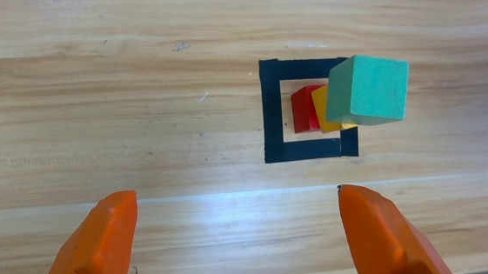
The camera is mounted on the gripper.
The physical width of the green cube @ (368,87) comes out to 5 cm.
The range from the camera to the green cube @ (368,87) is 23 cm.
